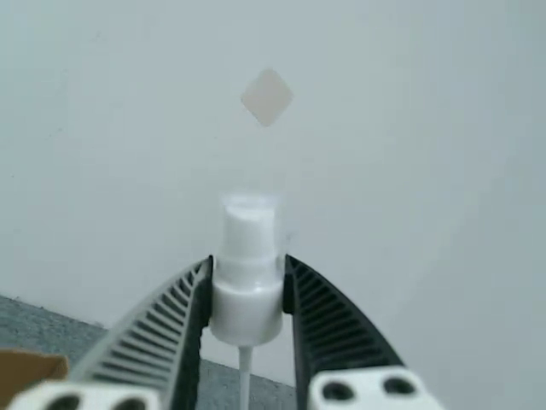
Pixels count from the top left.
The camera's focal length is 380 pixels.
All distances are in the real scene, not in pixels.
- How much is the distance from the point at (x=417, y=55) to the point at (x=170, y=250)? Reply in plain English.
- As the crow flies, the point at (x=417, y=55) to the point at (x=170, y=250) is 15.2 inches.
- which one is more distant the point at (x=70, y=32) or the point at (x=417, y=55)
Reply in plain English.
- Depth comparison of the point at (x=70, y=32) and the point at (x=417, y=55): the farther is the point at (x=417, y=55).
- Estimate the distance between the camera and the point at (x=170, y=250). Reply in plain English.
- The camera sees the point at (x=170, y=250) at a depth of 19.4 inches.
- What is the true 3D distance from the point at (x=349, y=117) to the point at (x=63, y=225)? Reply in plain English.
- The real-world distance between the point at (x=349, y=117) and the point at (x=63, y=225) is approximately 14.1 inches.
